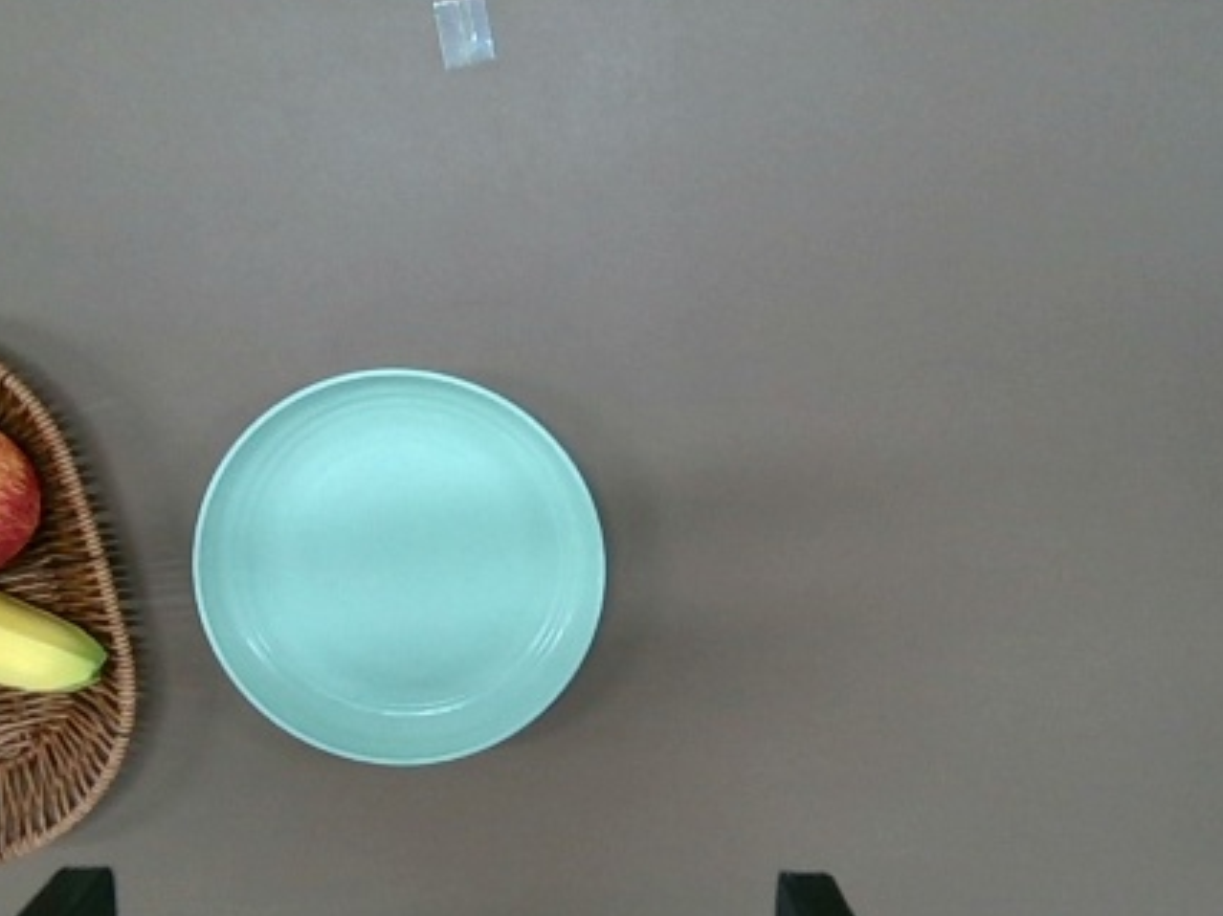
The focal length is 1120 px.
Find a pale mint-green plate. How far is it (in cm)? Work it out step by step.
Location: (400, 549)
Edges: (196, 567), (604, 567)
Span in the image = 604 − 196 = 408 px
True span ≈ 19.7 cm
Depth = focal length × true span ÷ span in the image = 1120 × 19.7 ÷ 408 = 54.1 cm
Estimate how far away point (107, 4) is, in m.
0.509
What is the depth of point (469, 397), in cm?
52.6
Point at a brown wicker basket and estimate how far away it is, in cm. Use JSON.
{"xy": [35, 762], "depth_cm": 56.9}
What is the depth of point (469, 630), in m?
0.562
